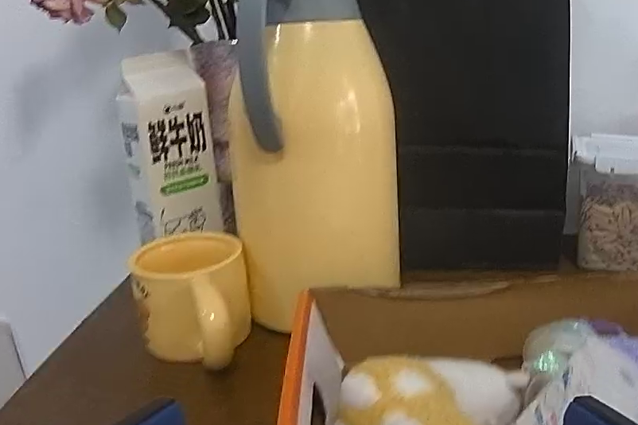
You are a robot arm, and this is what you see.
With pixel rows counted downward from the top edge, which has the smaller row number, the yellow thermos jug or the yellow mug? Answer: the yellow thermos jug
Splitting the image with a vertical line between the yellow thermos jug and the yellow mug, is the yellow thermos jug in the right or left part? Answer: right
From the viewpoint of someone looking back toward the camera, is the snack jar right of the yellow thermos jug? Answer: no
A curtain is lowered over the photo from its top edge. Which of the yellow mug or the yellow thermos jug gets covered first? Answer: the yellow thermos jug
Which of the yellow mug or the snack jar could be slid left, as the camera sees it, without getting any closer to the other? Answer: the yellow mug
